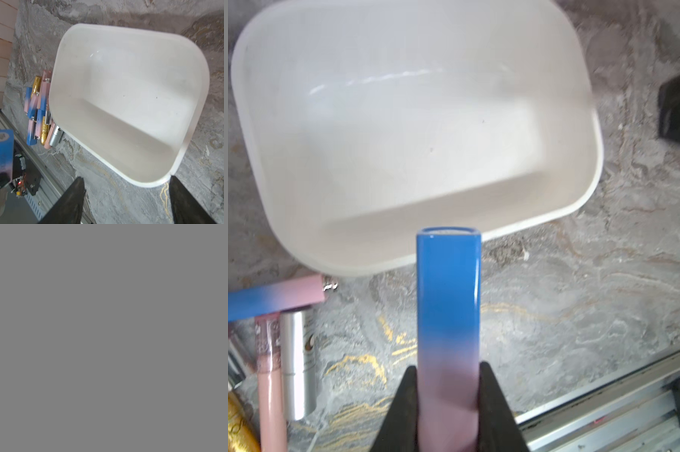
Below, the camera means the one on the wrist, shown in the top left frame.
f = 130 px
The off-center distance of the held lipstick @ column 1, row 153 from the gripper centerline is 137 mm left.
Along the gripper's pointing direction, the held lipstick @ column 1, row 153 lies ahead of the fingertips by 45 mm.
